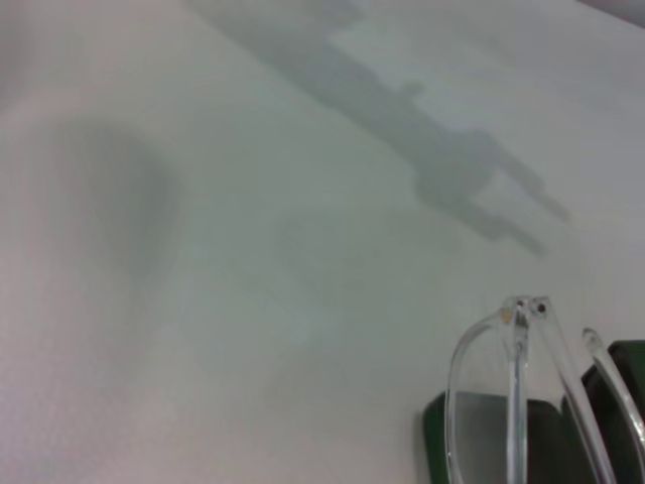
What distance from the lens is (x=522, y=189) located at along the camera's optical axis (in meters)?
0.406

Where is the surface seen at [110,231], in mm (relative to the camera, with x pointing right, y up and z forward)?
(-93, 5, 261)

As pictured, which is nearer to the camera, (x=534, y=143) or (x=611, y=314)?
(x=611, y=314)

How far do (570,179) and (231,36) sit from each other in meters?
0.253

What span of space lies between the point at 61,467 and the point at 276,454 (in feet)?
0.242

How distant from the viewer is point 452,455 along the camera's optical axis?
0.250 metres

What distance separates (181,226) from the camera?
27.8 centimetres

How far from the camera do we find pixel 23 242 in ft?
0.796

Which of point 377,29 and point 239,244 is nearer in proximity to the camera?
point 239,244

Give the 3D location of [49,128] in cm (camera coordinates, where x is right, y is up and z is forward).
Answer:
(-13.0, 5.3, 28.6)

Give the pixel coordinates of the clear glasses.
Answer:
(514,387)

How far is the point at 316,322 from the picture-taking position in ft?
0.901

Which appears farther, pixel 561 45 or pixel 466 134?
pixel 561 45

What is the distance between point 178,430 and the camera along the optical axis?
0.221 meters

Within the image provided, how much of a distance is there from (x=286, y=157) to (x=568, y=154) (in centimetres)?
23.4

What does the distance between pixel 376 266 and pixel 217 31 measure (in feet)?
0.622

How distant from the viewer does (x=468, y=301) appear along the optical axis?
321 millimetres

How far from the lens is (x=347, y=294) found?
0.956 feet
